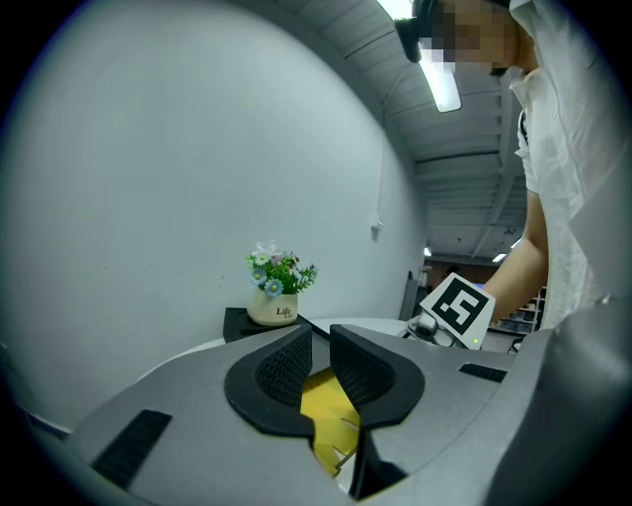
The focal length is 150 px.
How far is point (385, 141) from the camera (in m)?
1.00
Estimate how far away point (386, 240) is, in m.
1.07
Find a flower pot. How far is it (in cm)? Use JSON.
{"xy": [269, 311], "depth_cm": 30.5}
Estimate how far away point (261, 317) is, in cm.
29.9
